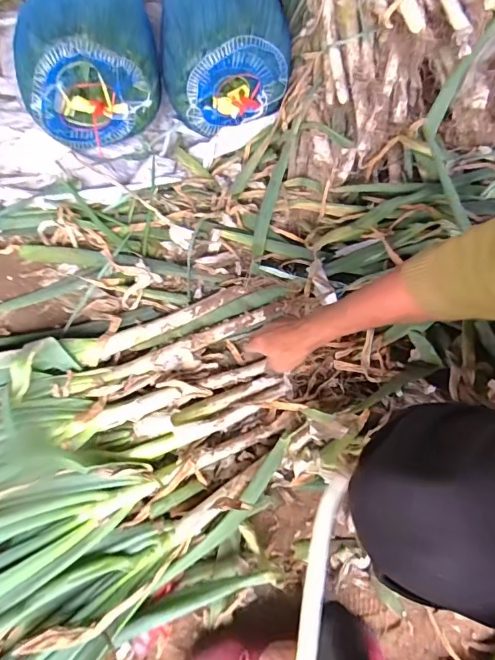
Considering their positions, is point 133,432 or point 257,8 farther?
point 257,8

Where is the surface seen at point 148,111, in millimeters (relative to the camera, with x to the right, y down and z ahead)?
(-206, -453, 817)

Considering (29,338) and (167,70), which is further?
(167,70)

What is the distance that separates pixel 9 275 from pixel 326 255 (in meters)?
0.615

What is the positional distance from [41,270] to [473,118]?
0.842 meters

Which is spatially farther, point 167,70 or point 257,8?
point 167,70

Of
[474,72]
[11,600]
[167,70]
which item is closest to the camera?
[11,600]

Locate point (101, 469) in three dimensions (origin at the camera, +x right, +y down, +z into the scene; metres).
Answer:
(-0.218, 0.205, 0.617)

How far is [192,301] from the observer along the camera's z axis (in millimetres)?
766

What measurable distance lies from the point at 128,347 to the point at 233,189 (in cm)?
38.5

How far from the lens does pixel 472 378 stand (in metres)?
0.615

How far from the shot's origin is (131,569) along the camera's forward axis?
0.582 metres

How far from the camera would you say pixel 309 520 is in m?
0.640

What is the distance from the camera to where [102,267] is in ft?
2.567

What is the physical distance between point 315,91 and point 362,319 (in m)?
0.593

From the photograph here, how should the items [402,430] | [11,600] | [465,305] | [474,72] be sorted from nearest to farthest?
[402,430]
[465,305]
[11,600]
[474,72]

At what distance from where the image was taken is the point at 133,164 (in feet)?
2.914

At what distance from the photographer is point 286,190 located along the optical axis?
2.622 ft

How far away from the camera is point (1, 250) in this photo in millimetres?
804

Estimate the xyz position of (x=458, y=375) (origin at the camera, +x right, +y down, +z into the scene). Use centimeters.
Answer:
(30.0, 6.3, 62.5)

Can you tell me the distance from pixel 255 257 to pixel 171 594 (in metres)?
0.551

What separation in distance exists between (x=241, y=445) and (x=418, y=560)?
1.368 ft

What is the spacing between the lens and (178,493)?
0.624m
